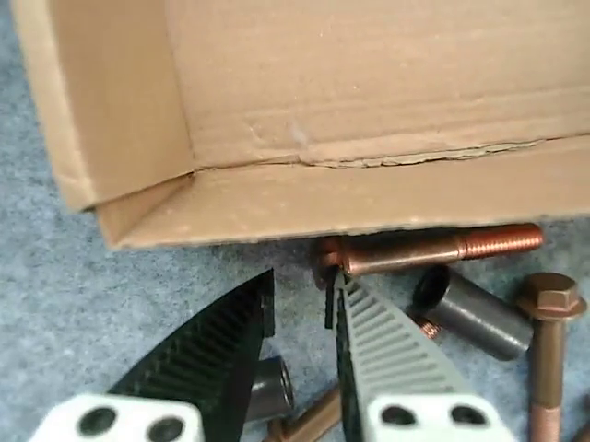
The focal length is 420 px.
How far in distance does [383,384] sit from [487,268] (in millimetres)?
79

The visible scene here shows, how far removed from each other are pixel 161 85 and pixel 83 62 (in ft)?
0.135

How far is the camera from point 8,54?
122 mm

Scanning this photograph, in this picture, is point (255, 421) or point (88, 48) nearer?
point (88, 48)

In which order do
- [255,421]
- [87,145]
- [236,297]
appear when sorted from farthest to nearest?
[255,421] > [236,297] > [87,145]

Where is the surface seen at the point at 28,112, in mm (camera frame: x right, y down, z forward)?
(-81, -32, 126)

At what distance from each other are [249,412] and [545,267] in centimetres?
11.1

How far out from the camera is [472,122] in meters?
0.129

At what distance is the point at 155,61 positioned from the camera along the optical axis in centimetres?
10.7

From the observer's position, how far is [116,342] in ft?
0.465

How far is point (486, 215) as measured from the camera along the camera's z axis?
75mm

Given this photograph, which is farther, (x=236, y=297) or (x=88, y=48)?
(x=236, y=297)

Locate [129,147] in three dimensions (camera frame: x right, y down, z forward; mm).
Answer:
(-33, -14, 84)

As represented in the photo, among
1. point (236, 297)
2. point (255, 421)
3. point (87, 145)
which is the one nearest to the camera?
point (87, 145)

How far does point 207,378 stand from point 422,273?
0.279ft

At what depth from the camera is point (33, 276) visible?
0.446 ft

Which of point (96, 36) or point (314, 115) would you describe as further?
point (314, 115)

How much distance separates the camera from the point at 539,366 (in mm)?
143

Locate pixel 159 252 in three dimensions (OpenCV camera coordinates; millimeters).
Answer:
(-45, 11, 137)

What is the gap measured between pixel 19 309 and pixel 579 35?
0.198 m

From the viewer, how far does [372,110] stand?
0.128 m

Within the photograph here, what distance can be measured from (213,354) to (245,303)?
0.022 m

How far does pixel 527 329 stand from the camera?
13.2 cm
